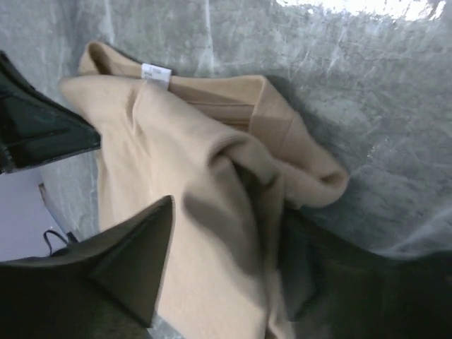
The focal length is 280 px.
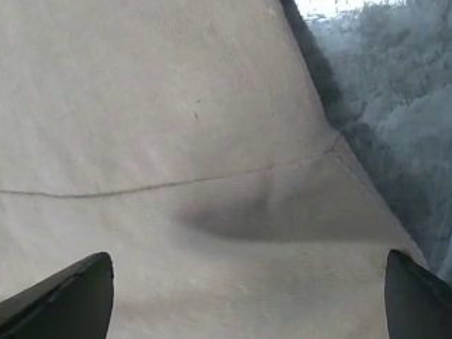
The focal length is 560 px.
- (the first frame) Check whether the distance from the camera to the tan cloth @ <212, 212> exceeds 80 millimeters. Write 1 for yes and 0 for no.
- 1
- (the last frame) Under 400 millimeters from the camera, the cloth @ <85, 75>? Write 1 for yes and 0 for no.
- 1
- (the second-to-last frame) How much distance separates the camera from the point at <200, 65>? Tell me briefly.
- Somewhere near 155 millimeters.
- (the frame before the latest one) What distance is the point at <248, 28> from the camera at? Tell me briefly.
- Roughly 125 millimeters from the viewpoint.
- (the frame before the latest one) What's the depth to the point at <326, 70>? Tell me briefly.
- 108 millimeters.
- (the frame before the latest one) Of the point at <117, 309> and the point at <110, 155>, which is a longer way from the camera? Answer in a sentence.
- The point at <110, 155> sits farther back.
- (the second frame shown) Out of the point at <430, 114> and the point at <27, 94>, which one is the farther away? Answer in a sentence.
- It's the point at <27, 94>.
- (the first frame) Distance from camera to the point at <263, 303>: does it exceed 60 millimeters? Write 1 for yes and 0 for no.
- 1
